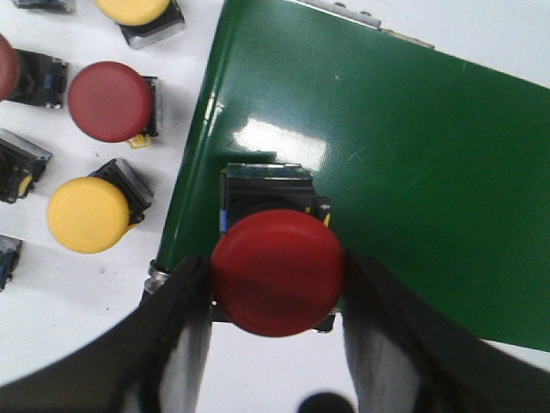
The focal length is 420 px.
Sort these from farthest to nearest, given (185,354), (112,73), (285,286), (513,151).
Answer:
1. (513,151)
2. (112,73)
3. (285,286)
4. (185,354)

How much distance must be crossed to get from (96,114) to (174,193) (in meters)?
0.054

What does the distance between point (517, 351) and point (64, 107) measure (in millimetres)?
381

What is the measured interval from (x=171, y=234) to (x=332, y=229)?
86mm

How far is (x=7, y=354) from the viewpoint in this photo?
0.945 ft

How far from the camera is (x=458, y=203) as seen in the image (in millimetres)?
238

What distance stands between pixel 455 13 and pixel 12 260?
333 mm

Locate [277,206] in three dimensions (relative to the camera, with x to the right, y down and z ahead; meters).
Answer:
(0.001, 0.007, 0.151)

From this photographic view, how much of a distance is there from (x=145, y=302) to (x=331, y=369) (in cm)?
26.5

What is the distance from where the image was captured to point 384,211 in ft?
0.764

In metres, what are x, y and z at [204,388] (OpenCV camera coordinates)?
(-0.052, 0.147, 0.311)

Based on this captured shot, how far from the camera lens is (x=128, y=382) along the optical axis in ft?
0.200

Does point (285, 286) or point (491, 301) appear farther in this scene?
point (491, 301)

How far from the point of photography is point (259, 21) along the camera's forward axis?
209 millimetres

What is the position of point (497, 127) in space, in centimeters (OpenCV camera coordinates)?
(12.2, -3.3, 23.4)

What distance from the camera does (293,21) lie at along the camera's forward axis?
21.1 cm

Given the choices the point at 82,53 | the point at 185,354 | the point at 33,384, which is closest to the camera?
the point at 33,384

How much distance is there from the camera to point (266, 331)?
125mm

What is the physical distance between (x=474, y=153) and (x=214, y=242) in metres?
0.150

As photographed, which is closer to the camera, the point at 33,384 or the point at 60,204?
the point at 33,384

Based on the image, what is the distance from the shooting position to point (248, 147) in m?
0.217

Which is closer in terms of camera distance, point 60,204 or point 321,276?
point 321,276

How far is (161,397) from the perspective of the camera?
74 millimetres
